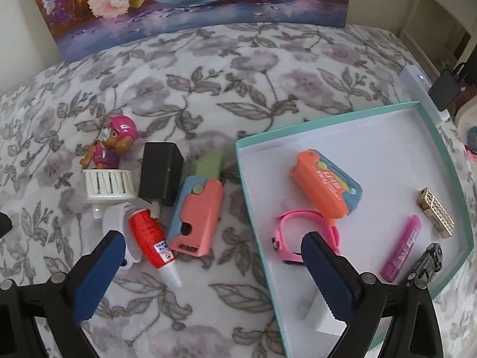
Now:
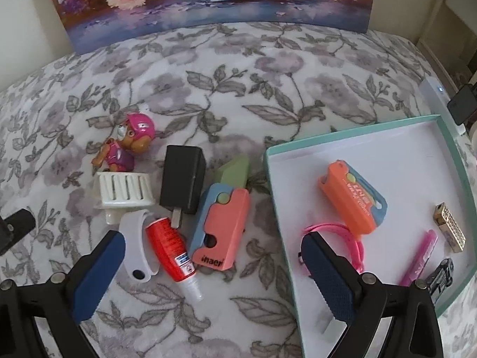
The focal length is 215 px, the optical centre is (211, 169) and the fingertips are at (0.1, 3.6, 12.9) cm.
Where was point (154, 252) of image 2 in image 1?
[136, 241]
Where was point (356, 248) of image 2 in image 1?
[331, 234]
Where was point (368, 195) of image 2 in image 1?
[341, 181]
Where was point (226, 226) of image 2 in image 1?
[200, 215]
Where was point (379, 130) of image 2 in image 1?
[353, 119]
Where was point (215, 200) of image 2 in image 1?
[190, 191]
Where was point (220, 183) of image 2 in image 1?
[195, 175]
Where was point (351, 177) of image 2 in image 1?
[322, 164]
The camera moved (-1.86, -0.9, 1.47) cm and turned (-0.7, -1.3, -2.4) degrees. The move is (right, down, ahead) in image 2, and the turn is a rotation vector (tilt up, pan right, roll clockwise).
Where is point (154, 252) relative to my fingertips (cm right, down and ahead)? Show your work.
Same point in image 1: (136, 241)
Lens distortion: small
Without the rotation = (136, 241) rotated by (0.7, 1.3, 2.4) degrees = (139, 234)
Parallax in y = 234 − 252 = -18 px
Pixels from centre = 234 − 169 = 65 px
Depth = (focal length × move down − pixels from centre × move ahead) / parallax = (215 × (-0.9) − 65 × 1.47) / (-18) = (-193.5 − 95.55) / (-18) = -289.05 / (-18) = 16.1 cm
Right of the camera ≈ -4.6 cm
Down from the camera ≈ 6.7 cm
From the fingertips = (right, down, depth) − fingertips = (-4.6, 6.7, 16.1) − (0.1, 3.6, 12.9) = (-4.7, 3.1, 3.2) cm
Would closing now pinch that exact spot? no
